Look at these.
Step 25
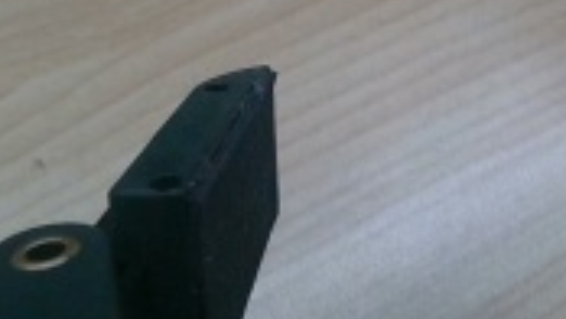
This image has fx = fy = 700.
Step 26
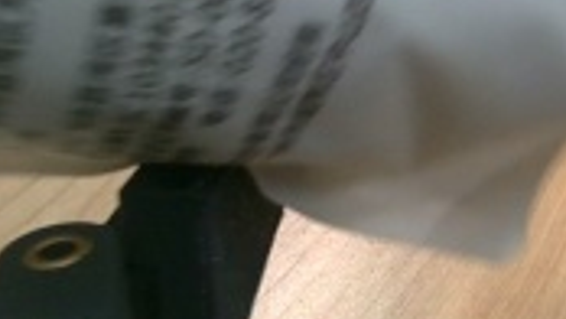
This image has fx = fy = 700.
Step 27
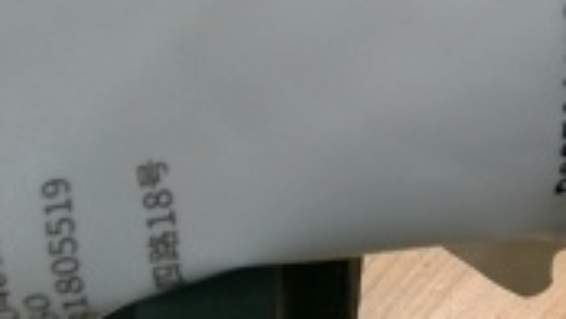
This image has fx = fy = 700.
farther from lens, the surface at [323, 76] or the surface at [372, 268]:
The surface at [372, 268].
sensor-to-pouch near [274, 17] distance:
2.2 in.
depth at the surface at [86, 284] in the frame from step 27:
2.6 in.
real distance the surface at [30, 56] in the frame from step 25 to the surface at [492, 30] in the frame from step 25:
4.7 in.
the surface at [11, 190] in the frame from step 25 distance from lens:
6.4 in.
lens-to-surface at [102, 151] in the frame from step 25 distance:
6.6 in.
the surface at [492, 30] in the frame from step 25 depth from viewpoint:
7.1 in.
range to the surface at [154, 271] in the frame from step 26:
2.8 in.
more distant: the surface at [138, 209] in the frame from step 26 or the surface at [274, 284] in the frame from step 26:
The surface at [274, 284] in the frame from step 26.
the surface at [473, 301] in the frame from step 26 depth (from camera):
6.6 in.
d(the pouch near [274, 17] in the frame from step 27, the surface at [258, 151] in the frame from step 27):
0.5 in.
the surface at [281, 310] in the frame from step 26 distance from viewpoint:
6.7 in.
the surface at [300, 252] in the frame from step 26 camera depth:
7.1 in.
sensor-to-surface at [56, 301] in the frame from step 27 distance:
2.7 in.
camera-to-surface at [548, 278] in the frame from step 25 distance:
5.5 in.
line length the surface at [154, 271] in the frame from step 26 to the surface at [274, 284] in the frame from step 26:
4.1 in.
